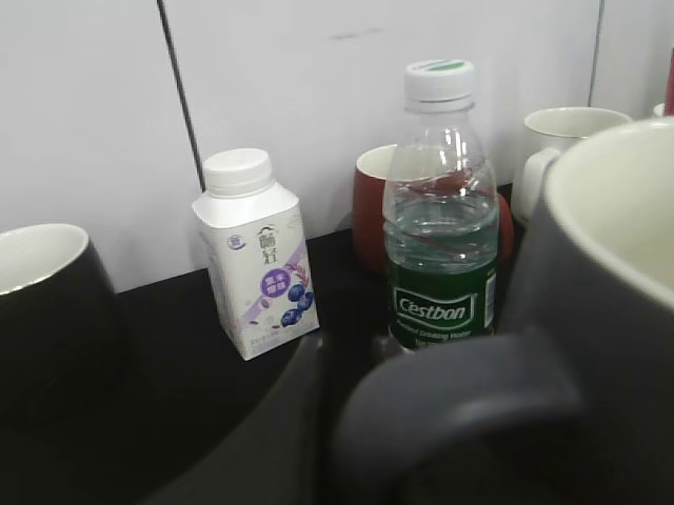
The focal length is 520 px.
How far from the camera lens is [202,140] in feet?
1.276

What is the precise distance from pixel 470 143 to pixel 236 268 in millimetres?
146

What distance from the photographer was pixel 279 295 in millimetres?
318

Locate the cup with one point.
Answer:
[616, 305]

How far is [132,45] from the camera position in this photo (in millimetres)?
346

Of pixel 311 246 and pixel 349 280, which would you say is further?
pixel 311 246

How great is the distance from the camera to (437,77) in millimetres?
226

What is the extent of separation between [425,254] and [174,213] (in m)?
0.226

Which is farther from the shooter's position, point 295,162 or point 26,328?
point 295,162

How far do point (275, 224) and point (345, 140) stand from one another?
164mm

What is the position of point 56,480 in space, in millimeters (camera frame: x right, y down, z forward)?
(-139, 121, 258)

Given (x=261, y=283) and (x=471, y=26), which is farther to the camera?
(x=471, y=26)

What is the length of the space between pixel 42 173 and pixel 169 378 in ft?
0.544

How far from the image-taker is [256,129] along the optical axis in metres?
0.403

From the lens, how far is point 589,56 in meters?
0.520

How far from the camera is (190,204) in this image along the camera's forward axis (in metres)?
0.404

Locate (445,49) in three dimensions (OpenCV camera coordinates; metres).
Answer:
(0.093, -0.159, 0.448)

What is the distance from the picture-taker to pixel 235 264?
29.7 cm

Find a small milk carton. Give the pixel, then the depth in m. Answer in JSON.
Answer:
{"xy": [258, 254], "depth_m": 0.302}
